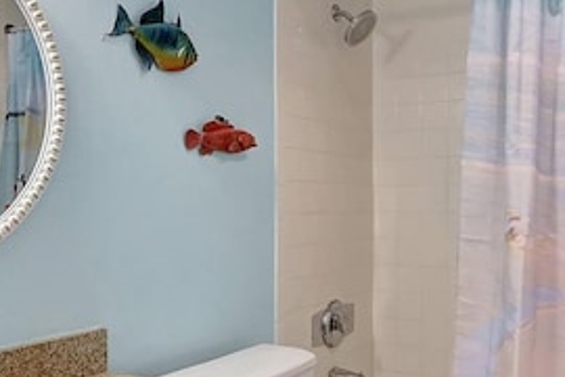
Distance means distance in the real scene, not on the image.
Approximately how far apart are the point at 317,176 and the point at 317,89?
348 mm

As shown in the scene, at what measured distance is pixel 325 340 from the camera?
242 centimetres

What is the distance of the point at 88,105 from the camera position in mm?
1585

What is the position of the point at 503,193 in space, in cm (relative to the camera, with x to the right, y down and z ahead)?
(70, 2, 186)

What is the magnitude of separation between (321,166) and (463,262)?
2.57ft

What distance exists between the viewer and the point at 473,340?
185 centimetres

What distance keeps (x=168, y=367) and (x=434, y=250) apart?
4.50ft

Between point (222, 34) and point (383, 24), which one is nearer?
point (222, 34)

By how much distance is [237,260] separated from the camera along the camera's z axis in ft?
6.64

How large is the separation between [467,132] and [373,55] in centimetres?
105

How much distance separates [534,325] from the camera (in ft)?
5.85

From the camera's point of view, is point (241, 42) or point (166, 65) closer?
point (166, 65)

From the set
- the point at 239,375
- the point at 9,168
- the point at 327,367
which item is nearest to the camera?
the point at 9,168

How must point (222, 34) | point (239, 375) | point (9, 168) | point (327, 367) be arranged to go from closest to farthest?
point (9, 168) → point (239, 375) → point (222, 34) → point (327, 367)

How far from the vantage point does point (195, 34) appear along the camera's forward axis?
189cm

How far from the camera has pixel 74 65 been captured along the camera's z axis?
1559mm

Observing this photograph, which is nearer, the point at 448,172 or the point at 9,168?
the point at 9,168

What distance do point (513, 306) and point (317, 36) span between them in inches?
51.2

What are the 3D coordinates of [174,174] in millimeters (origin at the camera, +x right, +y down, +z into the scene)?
(-295, -36, 1811)

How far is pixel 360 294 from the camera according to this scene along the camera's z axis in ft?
8.88

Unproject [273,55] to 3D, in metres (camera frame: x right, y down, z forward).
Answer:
(-0.02, -0.47, 2.21)

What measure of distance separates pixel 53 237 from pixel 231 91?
0.76 meters

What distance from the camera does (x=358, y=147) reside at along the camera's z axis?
273 cm
